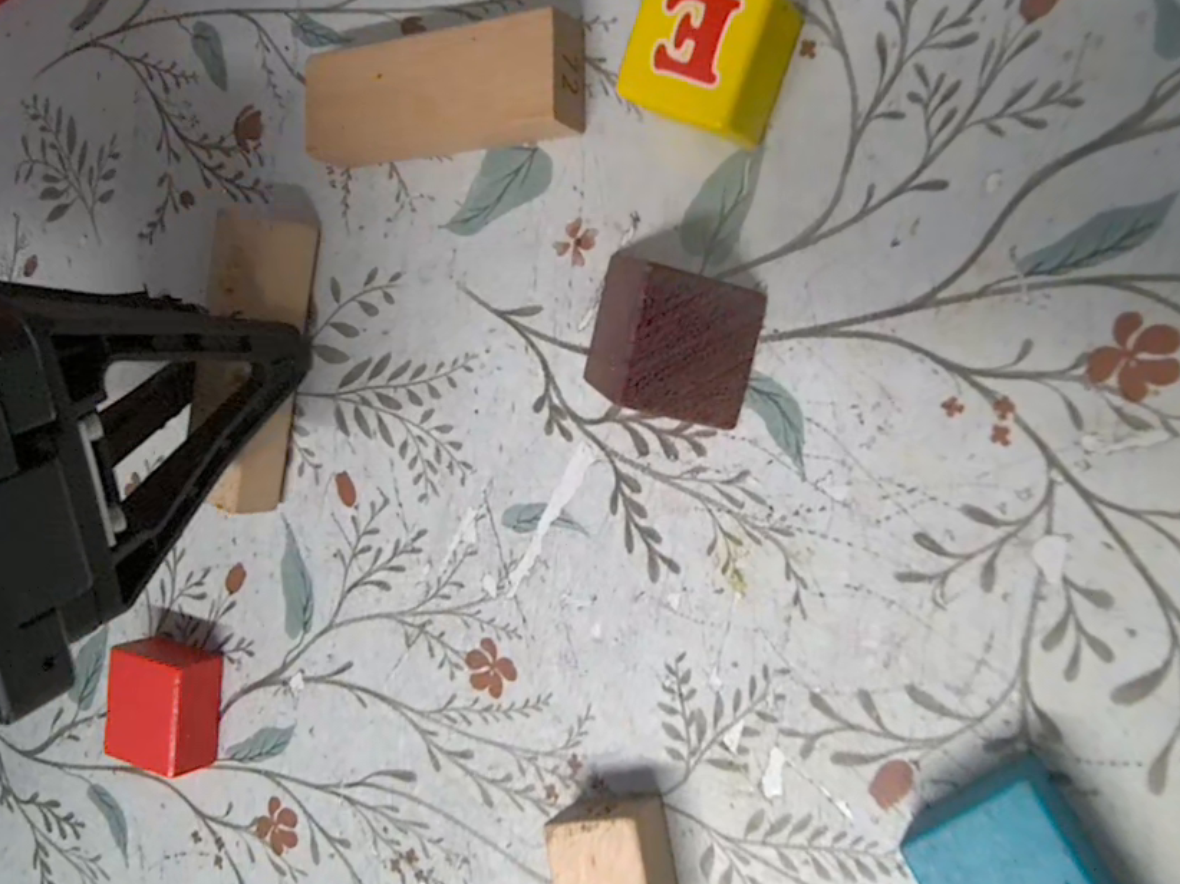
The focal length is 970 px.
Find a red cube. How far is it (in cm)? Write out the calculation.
Location: (164, 685)
Edges: (106, 703), (219, 710)
Size in the image = sqrt((219 - 106)^2 + (710 - 703)^2) = 113 px
Actual size ≈ 3.3 cm
Depth = focal length * actual size / size in the image = 970 * 3.3 / 113 = 28.3 cm
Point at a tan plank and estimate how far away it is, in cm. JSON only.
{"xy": [613, 864], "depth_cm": 21.5}
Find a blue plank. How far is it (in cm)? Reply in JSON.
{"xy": [1007, 864], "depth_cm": 18.0}
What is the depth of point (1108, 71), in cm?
18.4
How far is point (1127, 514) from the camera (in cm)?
18.4
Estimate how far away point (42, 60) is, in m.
0.315
